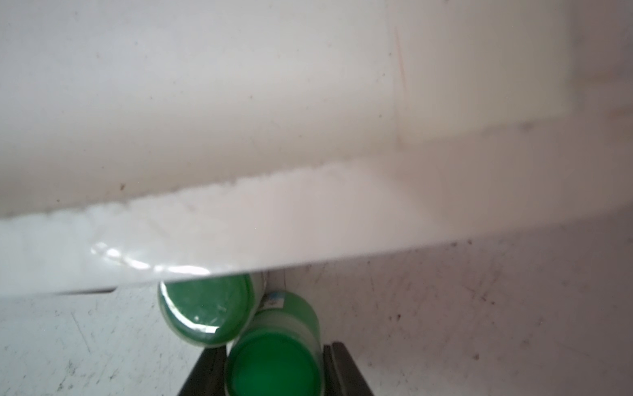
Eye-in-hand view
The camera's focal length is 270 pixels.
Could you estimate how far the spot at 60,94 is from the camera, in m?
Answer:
0.106 m
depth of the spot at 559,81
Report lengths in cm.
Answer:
11.6 cm
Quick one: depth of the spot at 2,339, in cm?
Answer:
11.4 cm
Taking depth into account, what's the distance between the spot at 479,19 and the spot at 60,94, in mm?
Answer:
174 mm
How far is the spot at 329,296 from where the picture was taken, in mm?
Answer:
117 mm
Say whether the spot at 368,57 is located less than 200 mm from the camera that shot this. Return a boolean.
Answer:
True
